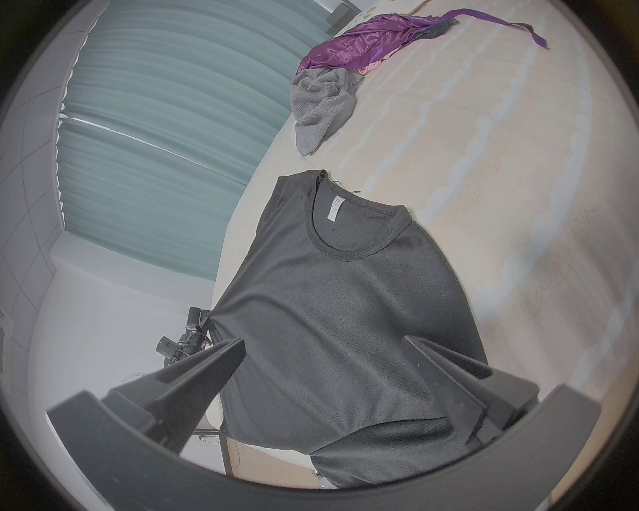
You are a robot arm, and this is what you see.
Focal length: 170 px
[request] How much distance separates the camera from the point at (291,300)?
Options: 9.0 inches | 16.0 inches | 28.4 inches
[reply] 9.0 inches
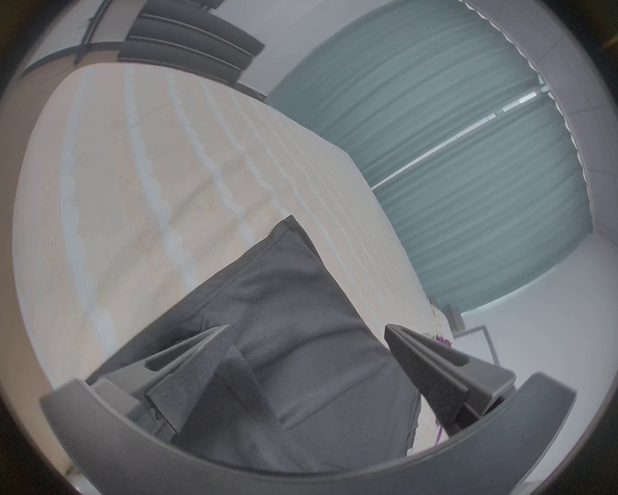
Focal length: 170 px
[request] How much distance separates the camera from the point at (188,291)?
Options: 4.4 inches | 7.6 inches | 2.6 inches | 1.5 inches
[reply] 4.4 inches
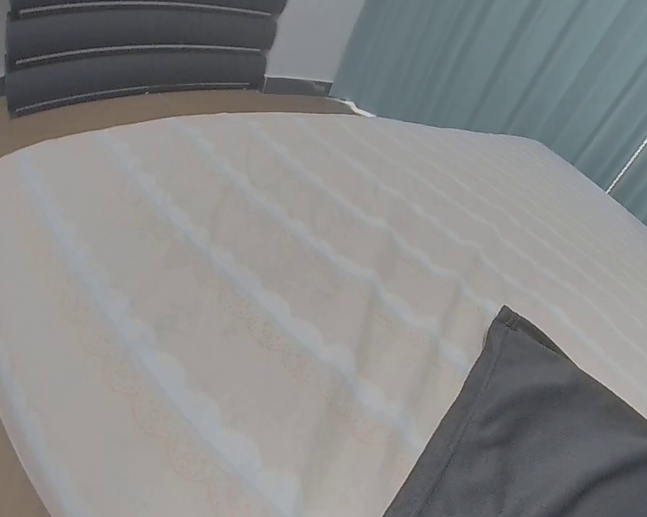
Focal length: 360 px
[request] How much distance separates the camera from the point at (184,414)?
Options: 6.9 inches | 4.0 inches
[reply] 6.9 inches
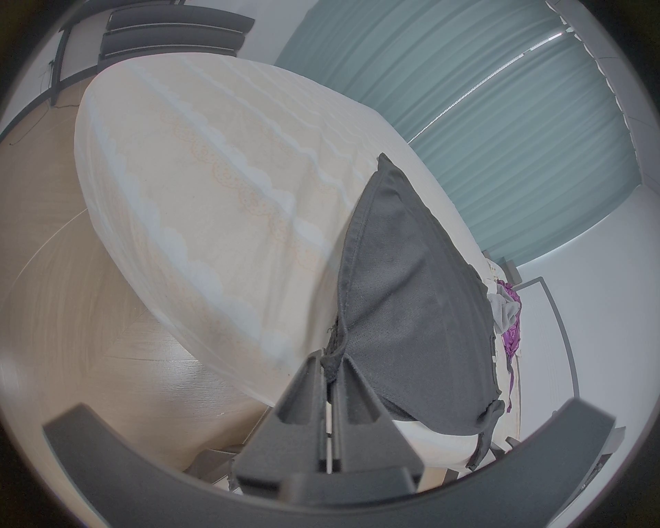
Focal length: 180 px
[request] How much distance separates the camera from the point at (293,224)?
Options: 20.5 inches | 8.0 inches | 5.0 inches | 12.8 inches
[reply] 5.0 inches
